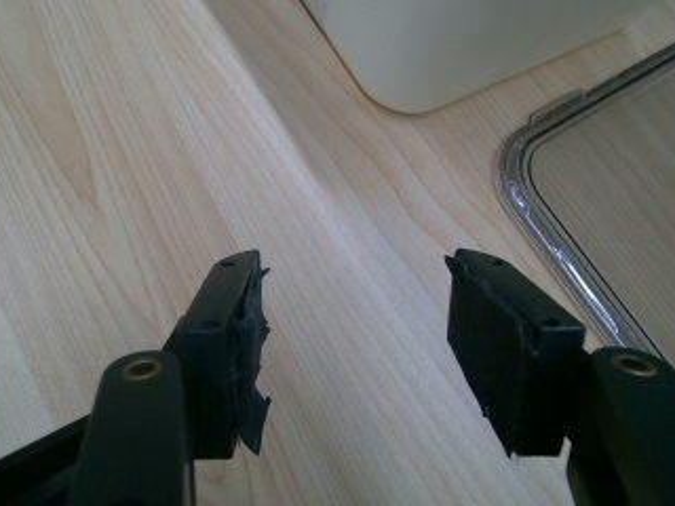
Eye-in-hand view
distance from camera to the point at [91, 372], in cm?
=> 14.3
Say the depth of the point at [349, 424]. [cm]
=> 15.8
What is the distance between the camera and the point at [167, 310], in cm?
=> 15.5
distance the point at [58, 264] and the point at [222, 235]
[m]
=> 0.056
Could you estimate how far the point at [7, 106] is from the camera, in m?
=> 0.164
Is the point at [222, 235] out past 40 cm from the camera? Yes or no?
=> No
